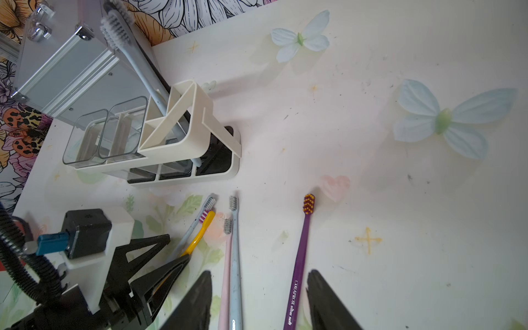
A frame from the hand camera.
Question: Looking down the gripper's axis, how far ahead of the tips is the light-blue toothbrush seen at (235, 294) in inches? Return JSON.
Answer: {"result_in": 3.3}

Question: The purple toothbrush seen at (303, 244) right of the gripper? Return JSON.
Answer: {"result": true}

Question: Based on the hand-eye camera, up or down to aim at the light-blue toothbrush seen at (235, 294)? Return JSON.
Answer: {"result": "down"}

